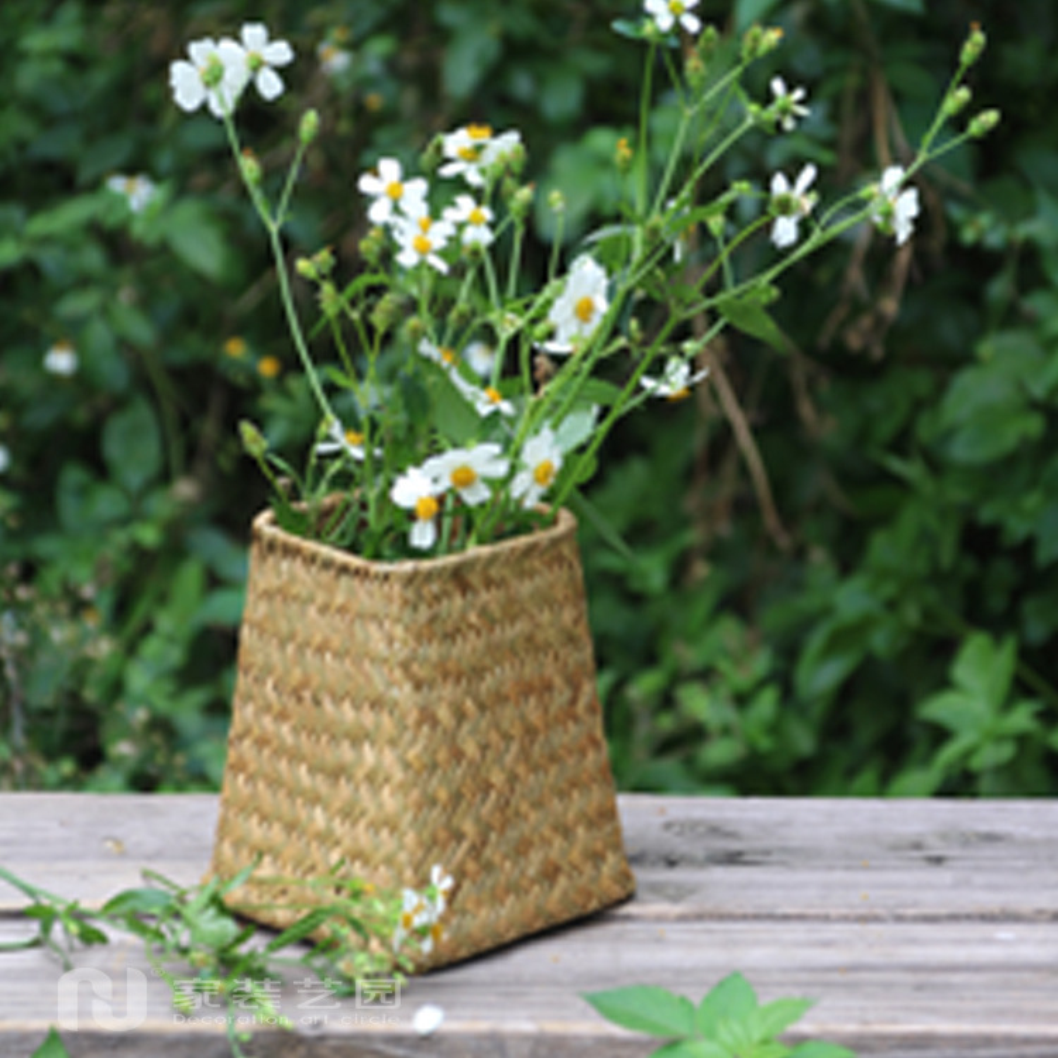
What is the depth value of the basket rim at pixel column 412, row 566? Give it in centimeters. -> Roughly 81.4 centimeters from the viewpoint.
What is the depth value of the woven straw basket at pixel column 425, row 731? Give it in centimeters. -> Roughly 82.3 centimeters from the viewpoint.
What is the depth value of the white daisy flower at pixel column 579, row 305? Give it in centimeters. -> Roughly 82.3 centimeters from the viewpoint.
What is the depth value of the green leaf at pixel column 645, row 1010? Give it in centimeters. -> Roughly 79.3 centimeters from the viewpoint.
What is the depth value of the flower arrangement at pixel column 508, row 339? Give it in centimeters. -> Roughly 85.8 centimeters from the viewpoint.
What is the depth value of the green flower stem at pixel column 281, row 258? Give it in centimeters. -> Roughly 80.5 centimeters from the viewpoint.
